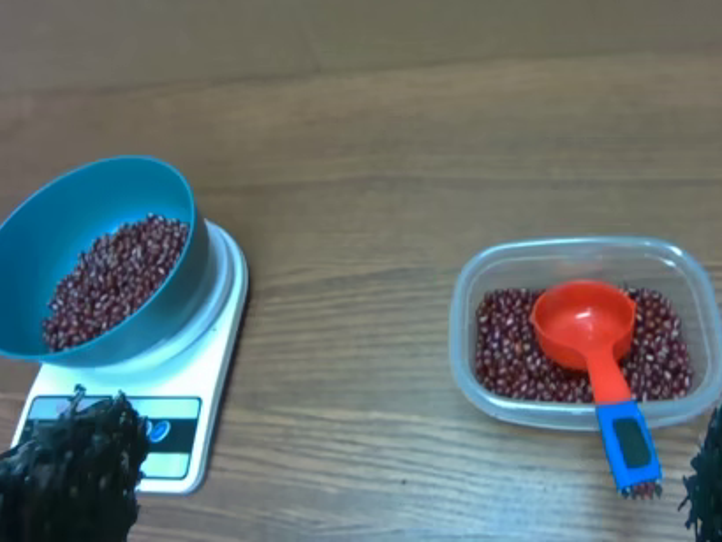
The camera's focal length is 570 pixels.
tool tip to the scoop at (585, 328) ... 0.320 meters
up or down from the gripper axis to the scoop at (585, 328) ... down
